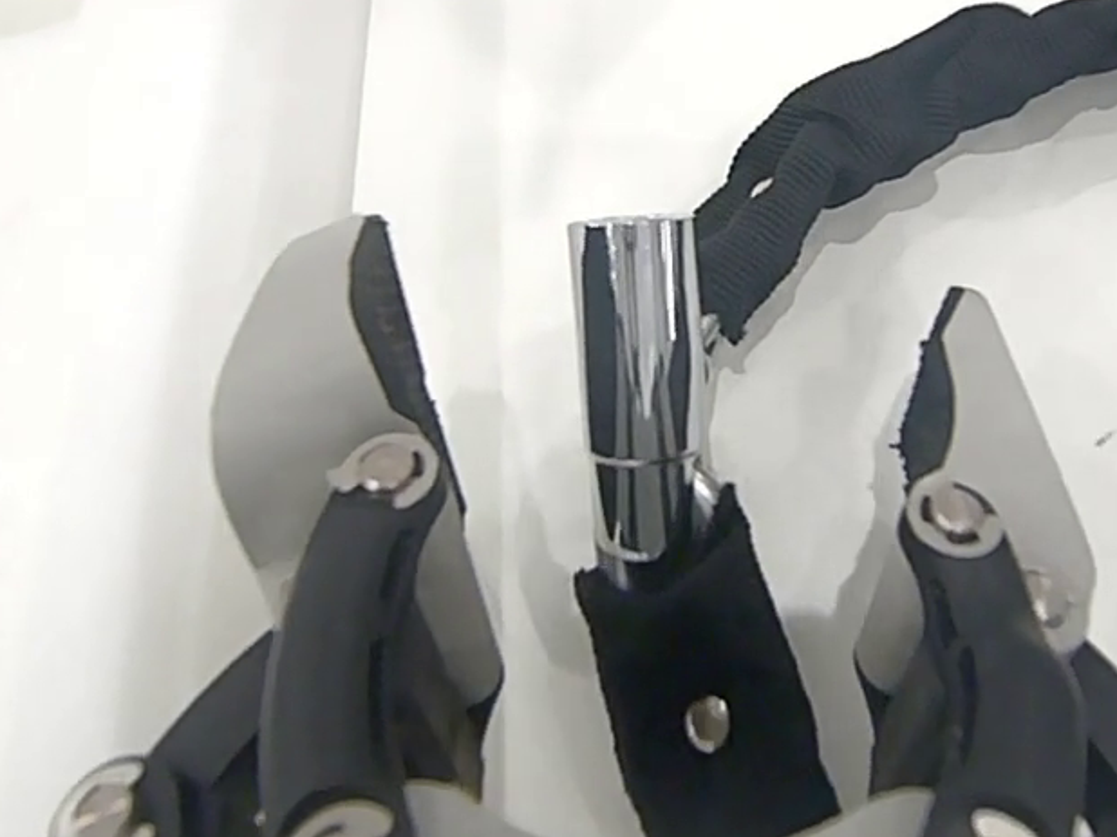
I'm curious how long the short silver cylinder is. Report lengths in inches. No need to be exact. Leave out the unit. 2
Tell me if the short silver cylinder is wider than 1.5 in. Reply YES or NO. NO
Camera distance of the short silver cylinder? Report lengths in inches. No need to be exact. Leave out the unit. 4
